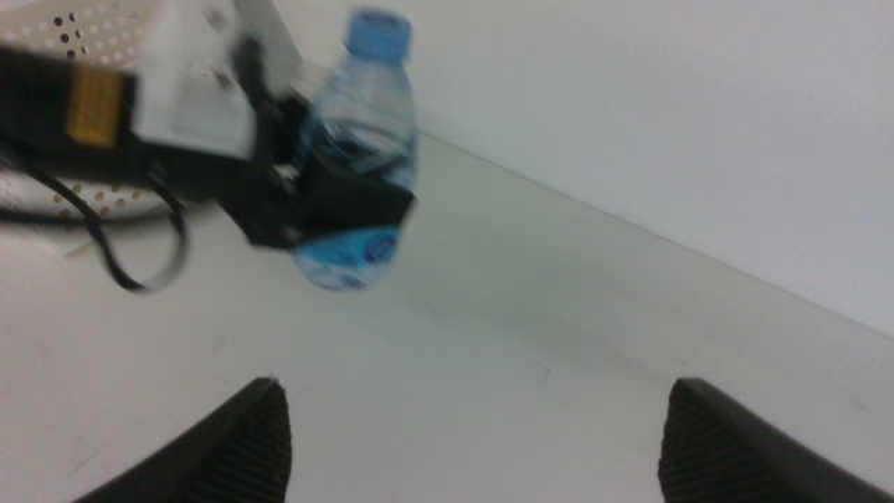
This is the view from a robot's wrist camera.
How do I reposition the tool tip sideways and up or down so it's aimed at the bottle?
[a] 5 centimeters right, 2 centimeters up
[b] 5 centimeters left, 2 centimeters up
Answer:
[b]
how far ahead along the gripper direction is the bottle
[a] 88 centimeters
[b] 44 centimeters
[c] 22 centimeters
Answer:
[c]
